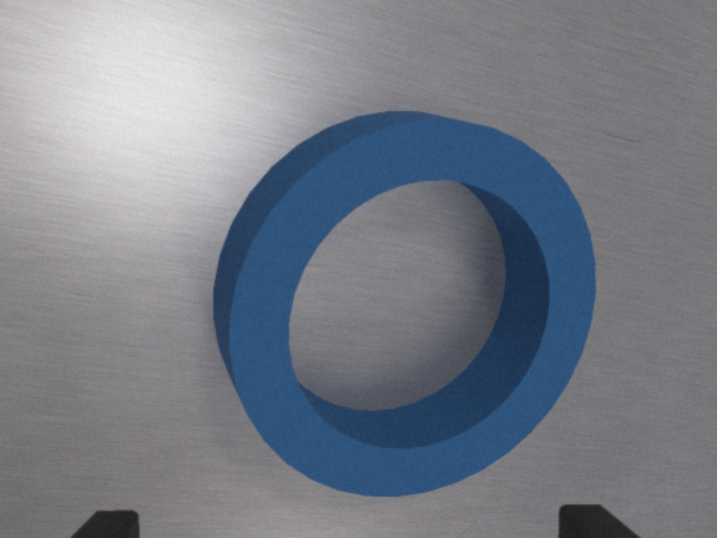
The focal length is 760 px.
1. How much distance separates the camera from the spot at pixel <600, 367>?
Close to 26.2 centimeters.
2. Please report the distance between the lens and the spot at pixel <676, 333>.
Looks like 27.0 centimeters.
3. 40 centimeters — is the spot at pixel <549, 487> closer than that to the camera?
yes
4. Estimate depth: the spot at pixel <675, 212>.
25.4 centimeters from the camera.
